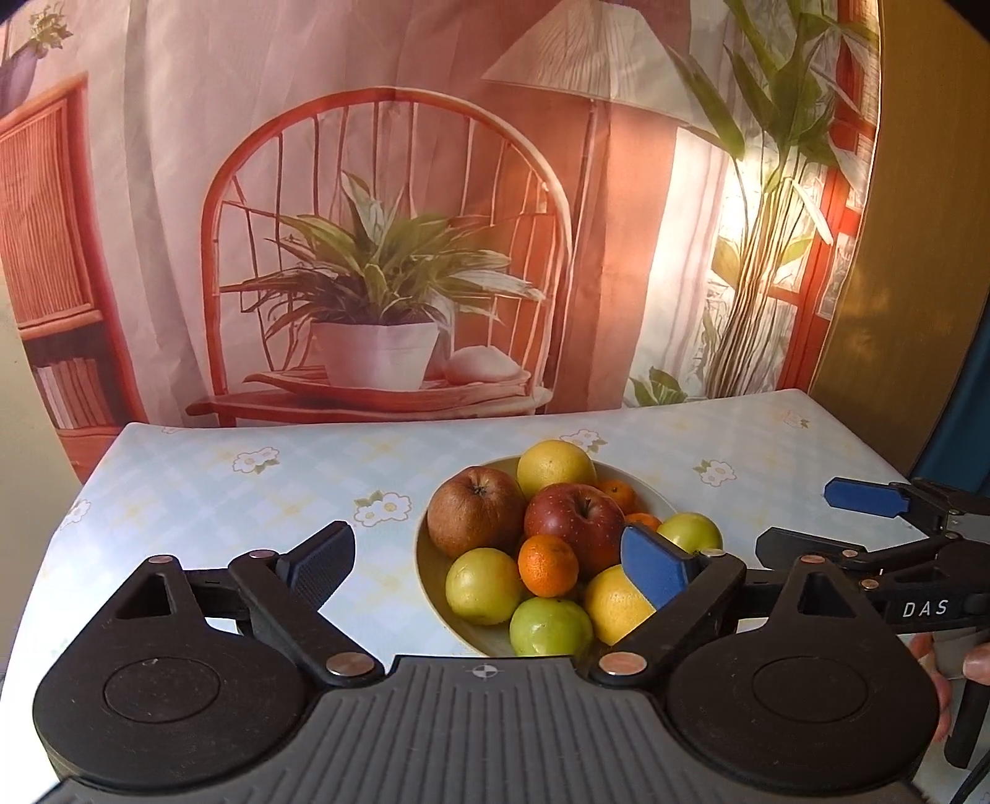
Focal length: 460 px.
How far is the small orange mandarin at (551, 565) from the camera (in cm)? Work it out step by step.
Actual span ~ 3.2 cm
Opposite edges: (518, 565), (578, 565)
Span in pixels = 578 - 518 = 60 px
Depth = focal length * actual span / span in pixels = 460 * 3.2 / 60 = 24.5 cm
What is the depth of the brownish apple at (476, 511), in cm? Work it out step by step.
Actual span ~ 6.3 cm
Opposite edges: (426, 516), (525, 507)
Span in pixels = sqrt((525 - 426)**2 + (516 - 507)**2) = 99 px
Depth = focal length * actual span / span in pixels = 460 * 6.3 / 99 = 29.3 cm
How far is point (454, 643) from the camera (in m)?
0.252
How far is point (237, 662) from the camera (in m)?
0.055
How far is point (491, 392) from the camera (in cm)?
54.9
